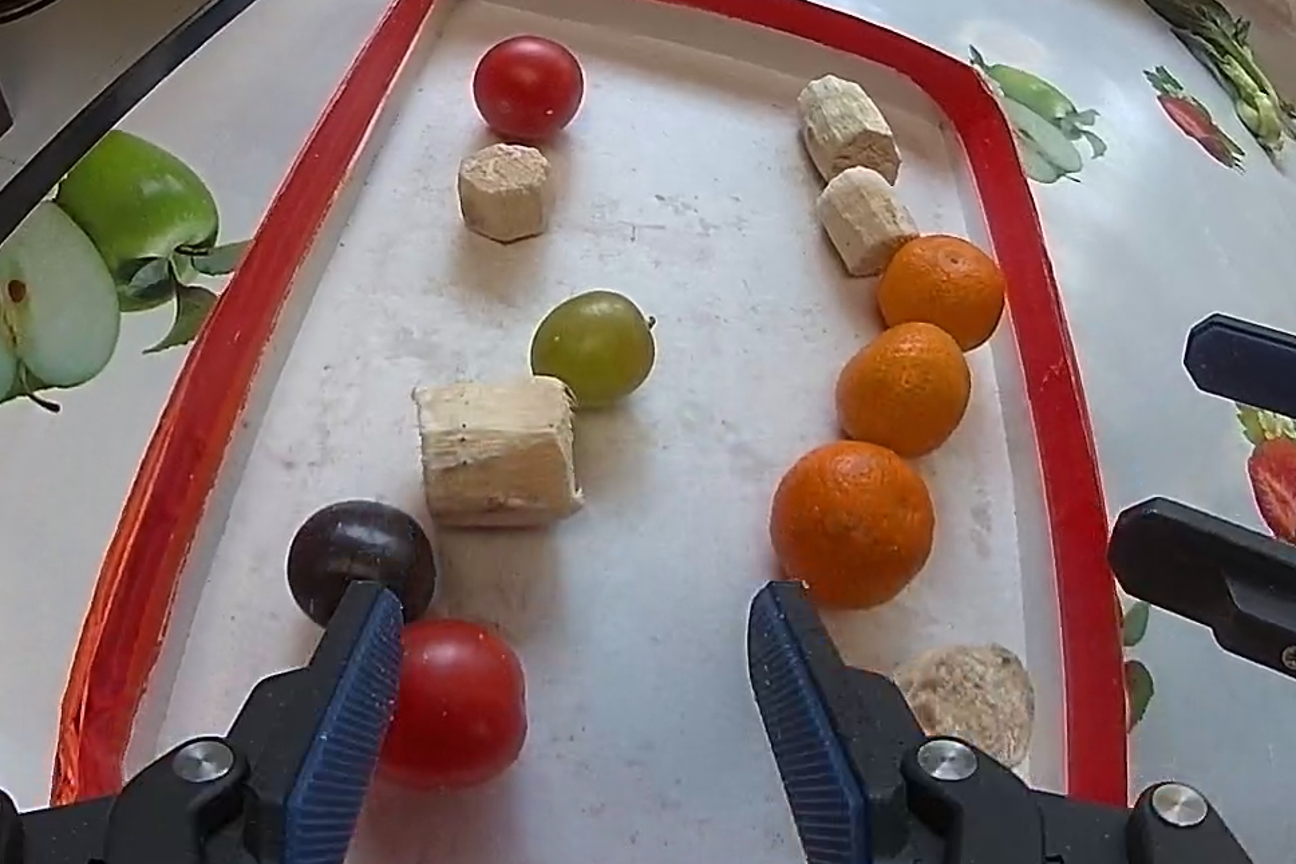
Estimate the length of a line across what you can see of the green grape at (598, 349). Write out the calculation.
Physical span: about 2.6 cm
Opposite edges: (550, 311), (641, 383)
Span in the image = sqrt((641 - 550)^2 + (383 - 311)^2) = 116 px
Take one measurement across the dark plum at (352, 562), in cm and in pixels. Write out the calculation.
Physical span: about 2.8 cm
Opposite edges: (287, 568), (434, 556)
Span in the image = sqrt((434 - 287)^2 + (568 - 556)^2) = 147 px
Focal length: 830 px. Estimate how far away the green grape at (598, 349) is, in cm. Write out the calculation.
Depth = focal length * physical span / span in the image = 830 * 2.6 / 116 = 18.6 cm
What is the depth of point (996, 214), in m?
0.25
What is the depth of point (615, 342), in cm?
18.3
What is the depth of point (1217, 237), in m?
0.30
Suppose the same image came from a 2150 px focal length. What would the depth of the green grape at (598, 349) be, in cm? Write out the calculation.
Depth = focal length * physical span / span in the image = 2150 * 2.6 / 116 = 48.2 cm
